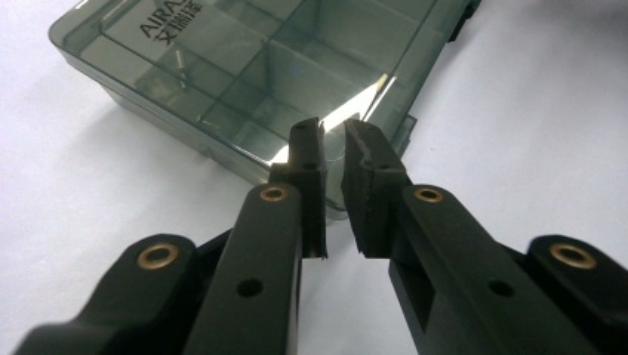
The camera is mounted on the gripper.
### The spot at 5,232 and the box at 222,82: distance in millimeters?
116 millimetres.

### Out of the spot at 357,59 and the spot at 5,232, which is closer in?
The spot at 5,232.

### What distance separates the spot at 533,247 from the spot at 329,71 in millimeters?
140 millimetres.

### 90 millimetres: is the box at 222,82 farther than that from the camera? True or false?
True.

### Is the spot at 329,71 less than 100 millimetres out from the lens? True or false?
False.

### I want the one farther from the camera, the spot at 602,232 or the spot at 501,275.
The spot at 602,232.

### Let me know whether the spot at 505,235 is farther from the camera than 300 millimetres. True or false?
False.

